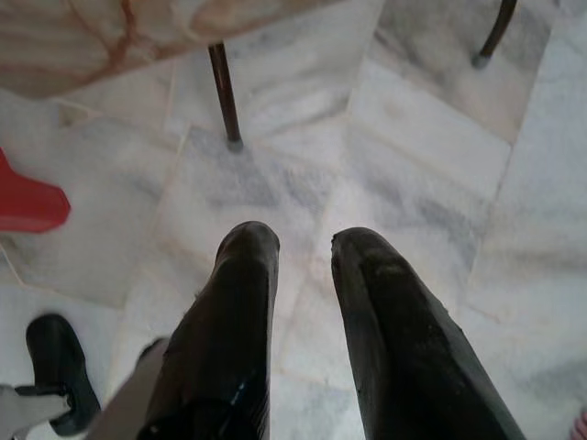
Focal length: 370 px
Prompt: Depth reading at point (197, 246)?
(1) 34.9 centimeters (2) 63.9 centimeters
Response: 2

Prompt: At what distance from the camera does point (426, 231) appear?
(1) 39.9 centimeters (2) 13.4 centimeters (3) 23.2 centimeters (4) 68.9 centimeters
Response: 4

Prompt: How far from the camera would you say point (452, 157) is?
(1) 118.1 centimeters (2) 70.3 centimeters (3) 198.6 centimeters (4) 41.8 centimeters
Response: 2

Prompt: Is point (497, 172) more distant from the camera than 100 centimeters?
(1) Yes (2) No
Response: 2

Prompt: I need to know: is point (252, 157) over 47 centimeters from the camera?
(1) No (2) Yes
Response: 2

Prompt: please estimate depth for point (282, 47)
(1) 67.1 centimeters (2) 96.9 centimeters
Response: 1

